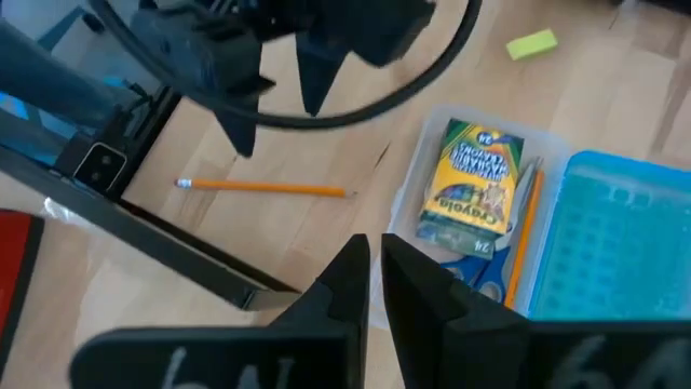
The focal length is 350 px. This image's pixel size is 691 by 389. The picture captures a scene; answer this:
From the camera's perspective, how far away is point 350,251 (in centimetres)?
9.3

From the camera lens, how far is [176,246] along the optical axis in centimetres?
16.8

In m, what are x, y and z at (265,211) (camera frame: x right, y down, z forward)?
(-0.082, 0.018, 0.356)

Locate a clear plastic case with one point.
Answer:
(551, 146)

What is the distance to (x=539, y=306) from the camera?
0.31 meters

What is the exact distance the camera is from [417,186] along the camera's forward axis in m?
0.35

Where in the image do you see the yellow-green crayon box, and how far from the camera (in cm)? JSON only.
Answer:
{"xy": [472, 178], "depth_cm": 31.1}

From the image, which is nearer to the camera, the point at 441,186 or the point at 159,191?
the point at 441,186

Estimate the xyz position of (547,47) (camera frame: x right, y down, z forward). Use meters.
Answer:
(0.223, -0.160, 0.376)

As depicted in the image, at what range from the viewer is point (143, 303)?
34.0 cm

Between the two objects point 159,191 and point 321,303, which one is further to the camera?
point 159,191

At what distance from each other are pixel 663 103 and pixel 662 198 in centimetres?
11.3

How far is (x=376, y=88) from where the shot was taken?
38.2cm

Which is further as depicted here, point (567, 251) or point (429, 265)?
point (567, 251)

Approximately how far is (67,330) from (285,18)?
14.35 inches

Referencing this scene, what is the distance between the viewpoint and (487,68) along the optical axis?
1.245 feet

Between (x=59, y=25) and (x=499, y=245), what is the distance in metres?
1.84

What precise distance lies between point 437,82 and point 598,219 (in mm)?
209

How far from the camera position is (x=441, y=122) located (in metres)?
0.37
